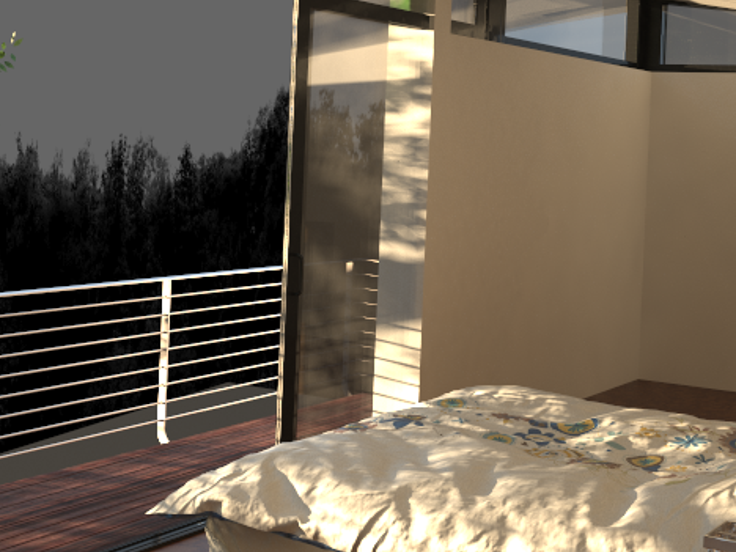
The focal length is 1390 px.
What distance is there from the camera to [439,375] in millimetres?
6651

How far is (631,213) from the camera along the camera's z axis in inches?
344

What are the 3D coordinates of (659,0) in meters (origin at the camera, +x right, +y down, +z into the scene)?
(1.89, -1.78, 8.89)

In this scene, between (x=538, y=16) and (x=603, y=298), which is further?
(x=603, y=298)

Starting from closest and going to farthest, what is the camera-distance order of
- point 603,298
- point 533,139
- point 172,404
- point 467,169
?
1. point 467,169
2. point 533,139
3. point 603,298
4. point 172,404

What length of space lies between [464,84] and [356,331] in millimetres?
1407

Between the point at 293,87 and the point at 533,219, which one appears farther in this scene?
the point at 533,219

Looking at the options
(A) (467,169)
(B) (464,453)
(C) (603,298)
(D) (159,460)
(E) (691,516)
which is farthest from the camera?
(C) (603,298)

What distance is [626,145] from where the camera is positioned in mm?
8581

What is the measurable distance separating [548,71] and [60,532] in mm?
3769

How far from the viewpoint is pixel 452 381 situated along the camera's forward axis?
6770 millimetres

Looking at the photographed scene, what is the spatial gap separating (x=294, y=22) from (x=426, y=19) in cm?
107

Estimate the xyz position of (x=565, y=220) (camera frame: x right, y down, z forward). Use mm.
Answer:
(1108, -312, 7830)

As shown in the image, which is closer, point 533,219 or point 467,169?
point 467,169

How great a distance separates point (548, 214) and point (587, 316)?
0.89 metres

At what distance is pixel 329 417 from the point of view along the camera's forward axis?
232 inches

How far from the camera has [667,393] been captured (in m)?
8.56

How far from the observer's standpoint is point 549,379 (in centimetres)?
781

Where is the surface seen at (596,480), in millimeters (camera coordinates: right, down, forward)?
(584, 519, 3626)

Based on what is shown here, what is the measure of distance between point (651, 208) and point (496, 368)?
7.51 feet

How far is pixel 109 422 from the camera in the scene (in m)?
39.7

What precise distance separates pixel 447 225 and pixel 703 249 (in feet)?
9.18

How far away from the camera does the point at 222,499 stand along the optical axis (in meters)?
3.72
